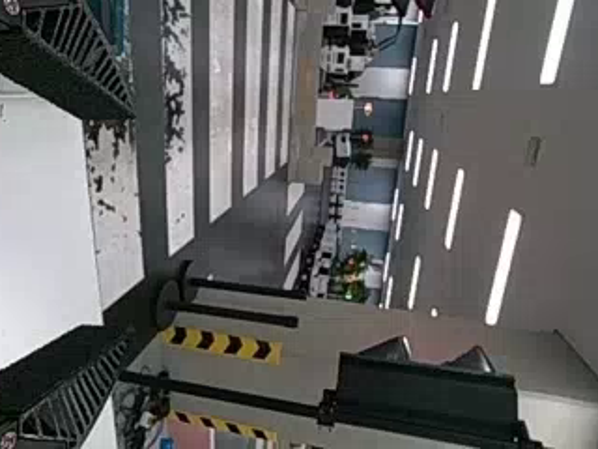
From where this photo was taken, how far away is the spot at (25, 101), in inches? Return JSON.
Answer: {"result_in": 19.2}
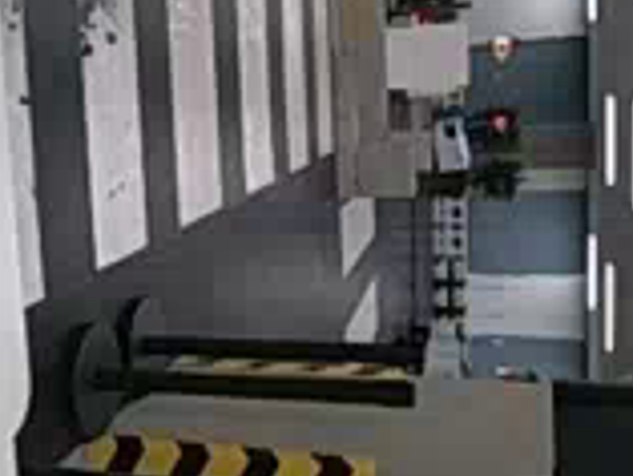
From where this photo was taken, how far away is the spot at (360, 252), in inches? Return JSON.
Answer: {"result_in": 308.2}
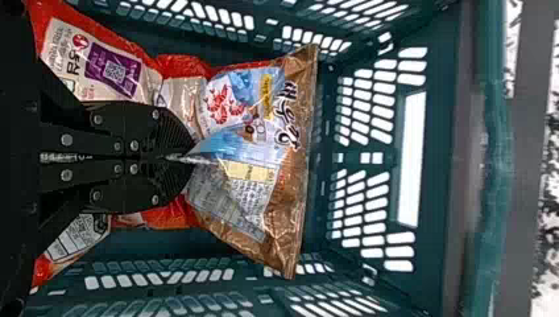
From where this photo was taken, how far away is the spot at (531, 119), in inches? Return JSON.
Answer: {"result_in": 63.5}
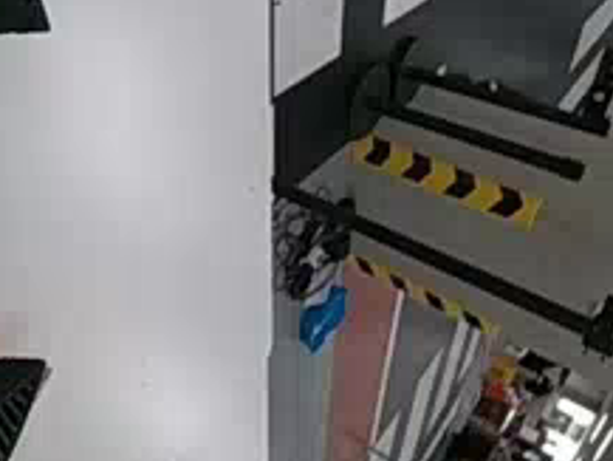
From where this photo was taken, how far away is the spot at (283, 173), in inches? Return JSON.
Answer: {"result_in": 89.7}
